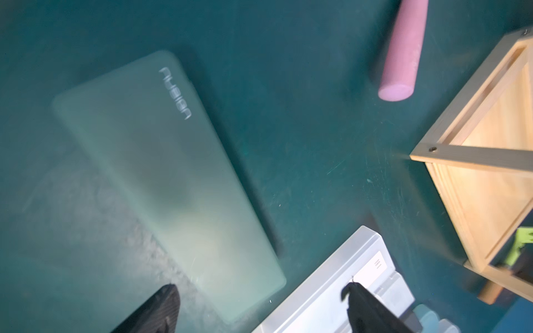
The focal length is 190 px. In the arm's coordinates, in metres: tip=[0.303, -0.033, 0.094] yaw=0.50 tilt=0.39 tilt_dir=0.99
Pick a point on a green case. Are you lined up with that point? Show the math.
Green case: at (173, 179)
Spot straight below the gripper: (238, 222)
Gap right in the image ≈ -0.042 m
Gap up in the image ≈ 0.038 m
Image right, in the arm's axes = (cos(yaw), sin(yaw)) = (cos(0.50), sin(0.50)) = (0.878, 0.479)
Image up, in the arm's axes = (-sin(yaw), cos(yaw)) = (-0.479, 0.878)
Move = gap right × image right + gap up × image up = -0.042 × (0.878, 0.479) + 0.038 × (-0.479, 0.878) = (-0.055, 0.013) m
New position = tip + move = (0.303, -0.033) + (-0.055, 0.013) = (0.248, -0.020) m
Distance to move = √((-0.055)² + 0.013²) = 0.057 m
Lined up (within 0.02 m)? 0.057 ≥ 0.02, so no
